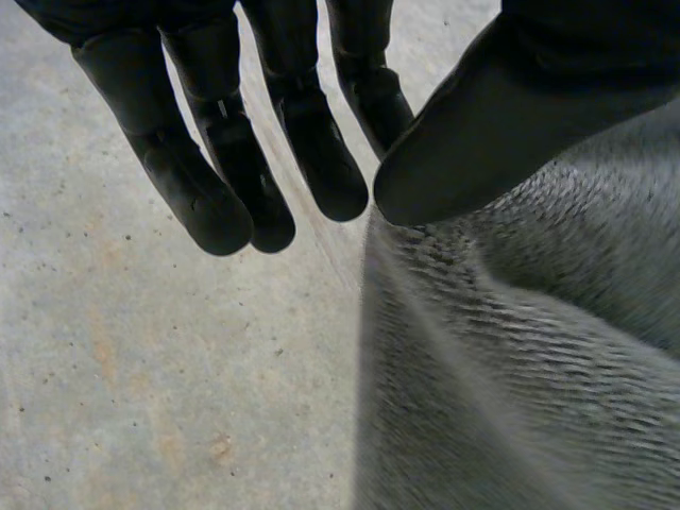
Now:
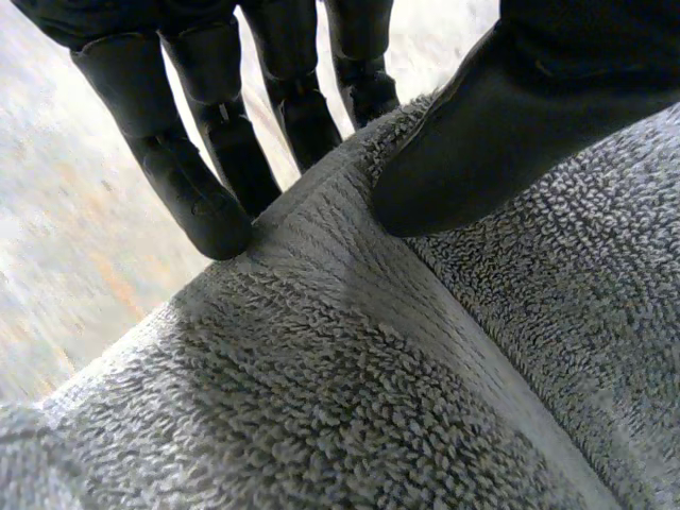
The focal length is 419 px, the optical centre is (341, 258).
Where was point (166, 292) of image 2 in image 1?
[150, 362]
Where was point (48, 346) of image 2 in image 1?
[6, 395]
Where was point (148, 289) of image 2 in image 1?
[132, 354]
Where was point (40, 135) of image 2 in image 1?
[83, 177]
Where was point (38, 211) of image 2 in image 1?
[53, 249]
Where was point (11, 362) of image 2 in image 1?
out of view
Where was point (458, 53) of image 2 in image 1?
hidden
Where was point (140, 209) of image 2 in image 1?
[152, 267]
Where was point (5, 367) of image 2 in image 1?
out of view
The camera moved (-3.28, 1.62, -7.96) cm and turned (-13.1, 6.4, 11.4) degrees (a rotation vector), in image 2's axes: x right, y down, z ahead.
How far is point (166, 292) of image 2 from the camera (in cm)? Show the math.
In image 1: (150, 362)
Lens distortion: small
With the camera's turn undone = (150, 362) rotated by (13.1, -6.4, -11.4) degrees = (115, 308)
Parallax in x = 115 - 166 = -51 px
Pixels from centre = 115 - 341 = -226 px
Depth = (focal length * move right - pixels from centre * move ahead) / parallax = (419 * (-3.28) - (-226) * (-7.96)) / (-51) = (-1374.32 - 1798.96) / (-51) = -3173.28 / (-51) = 62.2 cm
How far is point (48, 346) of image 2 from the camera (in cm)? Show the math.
In image 1: (6, 395)
Lens distortion: small
With the camera's turn undone = (6, 395) rotated by (13.1, -6.4, -11.4) degrees = (-25, 372)
Parallax in x = -25 - 48 = -73 px
Pixels from centre = -25 - 341 = -366 px
Depth = (focal length * move right - pixels from centre * move ahead) / parallax = (419 * (-3.28) - (-366) * (-7.96)) / (-73) = (-1374.32 - 2913.36) / (-73) = -4287.68 / (-73) = 58.7 cm
